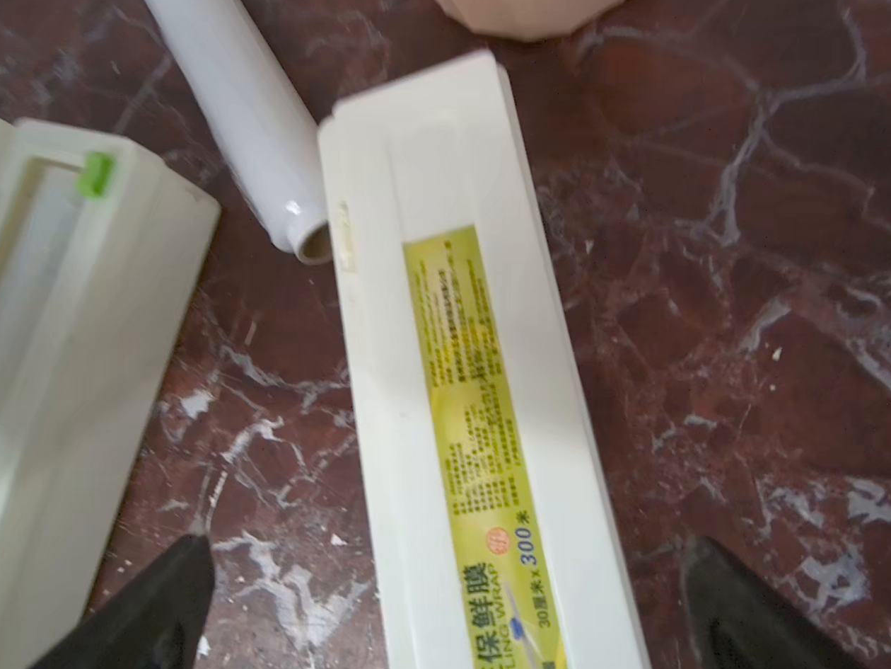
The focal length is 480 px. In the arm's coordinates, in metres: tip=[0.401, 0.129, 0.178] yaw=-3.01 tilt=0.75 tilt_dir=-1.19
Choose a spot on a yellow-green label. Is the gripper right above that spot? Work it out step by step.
Yellow-green label: pixel (476, 416)
Where the gripper would land: (492, 499)
Error right in the picture ≈ -0.006 m
Error up in the picture ≈ 0.026 m
Picture right, in the arm's axes = (cos(yaw), sin(yaw)) = (cos(-3.01), sin(-3.01)) = (-0.991, -0.131)
Picture up, in the arm's axes = (-sin(yaw), cos(yaw)) = (0.131, -0.991)
Move = error right × picture right + error up × picture up = -0.006 × (-0.991, -0.131) + 0.026 × (0.131, -0.991) = (0.009, -0.025) m
Goal = tip + move = (0.401, 0.129) + (0.009, -0.025) = (0.410, 0.104) m
Distance to move = √(0.009² + (-0.025)²) = 0.027 m
Lined up (within 0.02 m)? 0.027 ≥ 0.02, so no
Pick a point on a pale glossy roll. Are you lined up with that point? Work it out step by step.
Pale glossy roll: pixel (218, 66)
Where the gripper would land: (492, 499)
Error right in the picture ≈ -0.169 m
Error up in the picture ≈ 0.218 m
Picture right, in the arm's axes = (cos(yaw), sin(yaw)) = (cos(-3.01), sin(-3.01)) = (-0.991, -0.131)
Picture up, in the arm's axes = (-sin(yaw), cos(yaw)) = (0.131, -0.991)
Move = error right × picture right + error up × picture up = -0.169 × (-0.991, -0.131) + 0.218 × (0.131, -0.991) = (0.196, -0.194) m
Goal = tip + move = (0.401, 0.129) + (0.196, -0.194) = (0.597, -0.065) m
Distance to move = √(0.196² + (-0.194)²) = 0.276 m
Lined up (within 0.02 m)? 0.276 ≥ 0.02, so no
